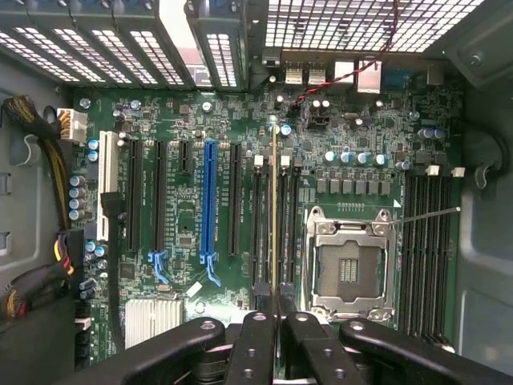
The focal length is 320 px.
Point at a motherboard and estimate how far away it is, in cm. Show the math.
Location: (248, 190)
Opposite edges: (74, 226), (458, 205)
Size in pixels = √((458 - 74)² + (226 - 205)²) = 385 px
Actual size ≈ 31.8 cm
Distance from the camera = focal length · actual size / size in pixels = 320 · 31.8 / 385 = 26.4 cm
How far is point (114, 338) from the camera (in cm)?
25.6
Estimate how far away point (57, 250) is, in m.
0.228
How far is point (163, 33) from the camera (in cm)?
16.5
